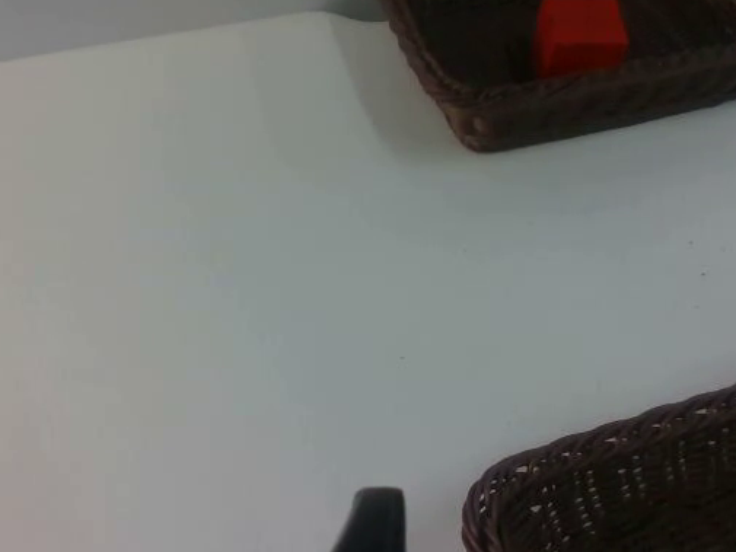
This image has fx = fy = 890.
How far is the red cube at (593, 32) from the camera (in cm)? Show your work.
Actual size ~ 5.8 cm
Edge pixels: (536, 35), (626, 31)
Size in pixels = sqrt((626 - 536)**2 + (35 - 31)**2) = 90 px
Distance from the camera = focal length * actual size / size in pixels = 890 * 5.8 / 90 = 57.4 cm
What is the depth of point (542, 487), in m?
0.406
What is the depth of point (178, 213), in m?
0.576
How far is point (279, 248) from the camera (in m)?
0.559
